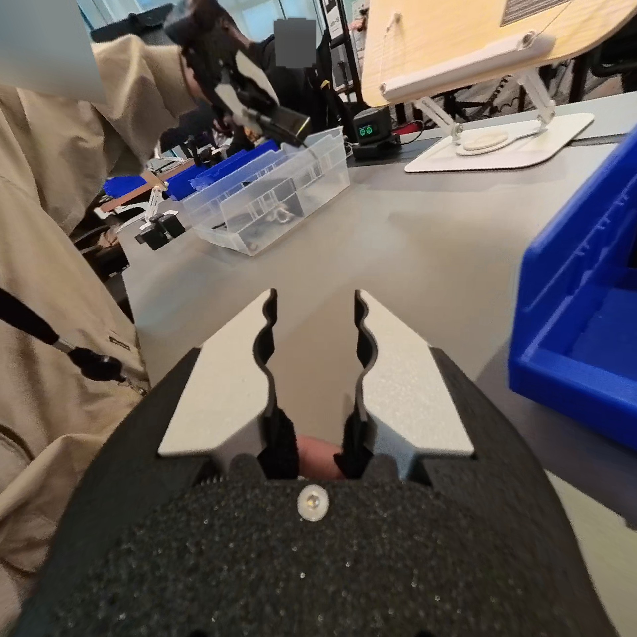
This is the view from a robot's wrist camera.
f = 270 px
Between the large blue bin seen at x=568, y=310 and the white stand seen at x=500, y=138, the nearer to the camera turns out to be the large blue bin.
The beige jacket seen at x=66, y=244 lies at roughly 31.8 centimetres from the camera.
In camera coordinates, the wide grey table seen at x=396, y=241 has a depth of 33.9 centimetres.
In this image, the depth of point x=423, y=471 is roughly 6.0 centimetres.
